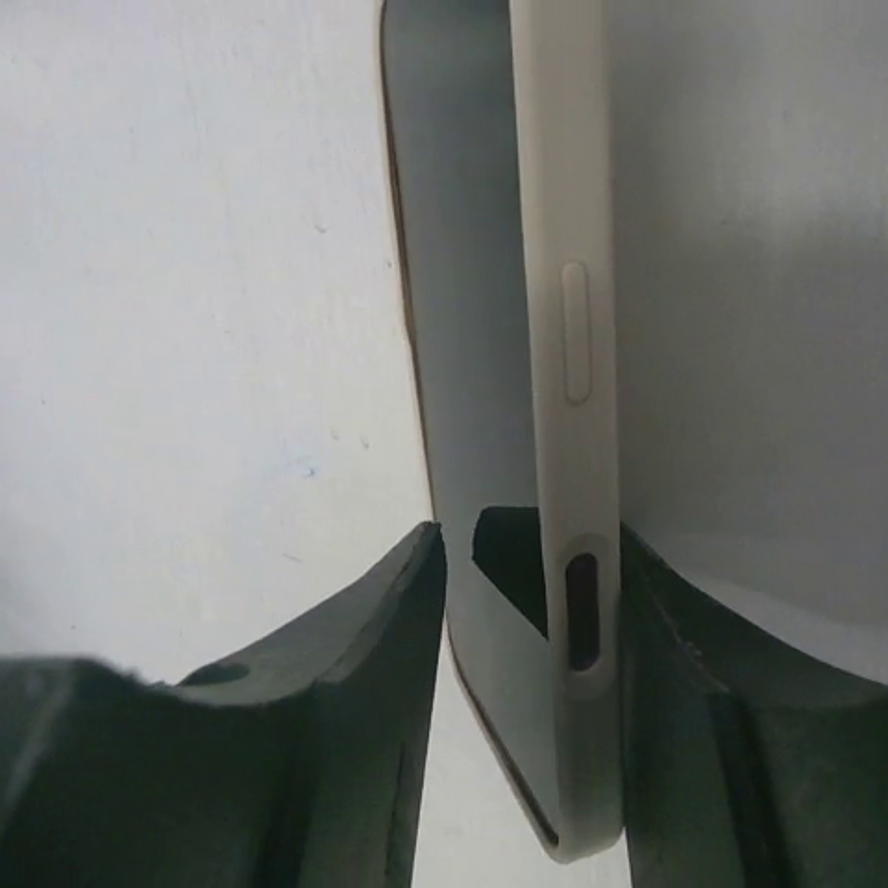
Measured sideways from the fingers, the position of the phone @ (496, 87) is 0.3 cm left.
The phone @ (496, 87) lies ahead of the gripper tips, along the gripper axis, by 2.7 cm.
